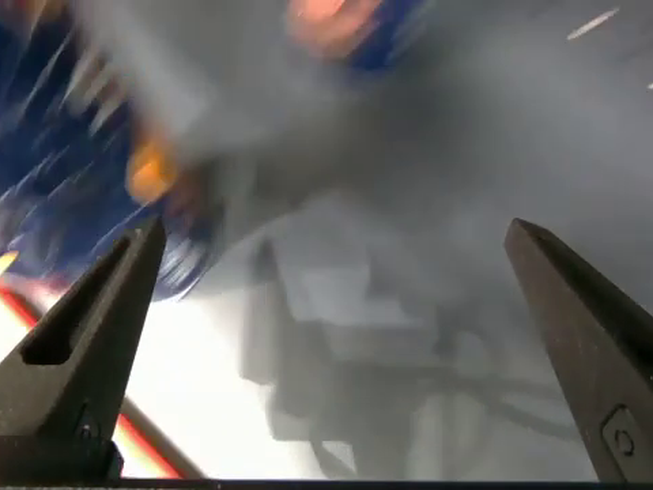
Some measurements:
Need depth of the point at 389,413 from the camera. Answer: around 21.6 centimetres
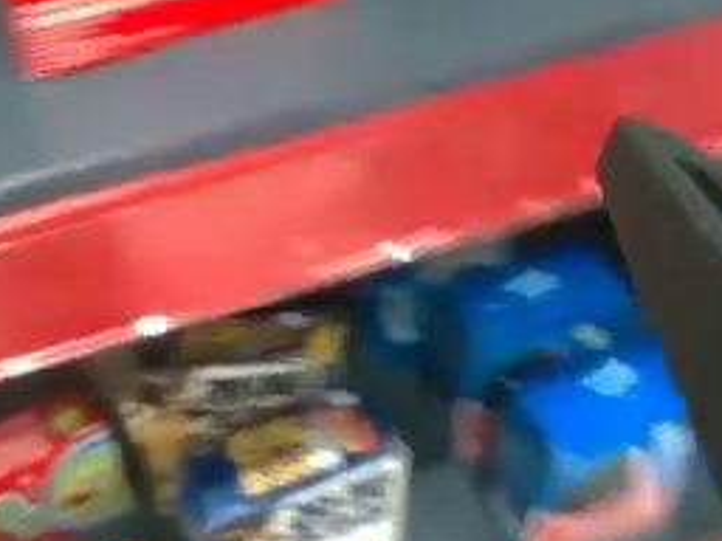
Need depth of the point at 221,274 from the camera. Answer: around 24.7 centimetres
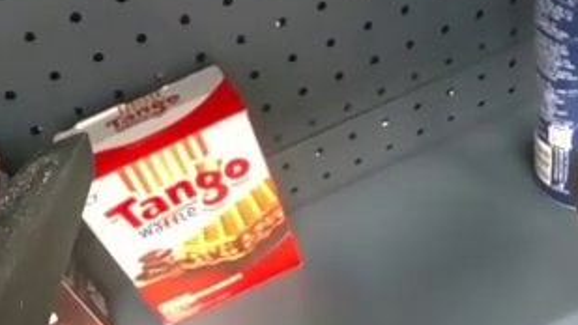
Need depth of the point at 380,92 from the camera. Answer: around 40.5 centimetres
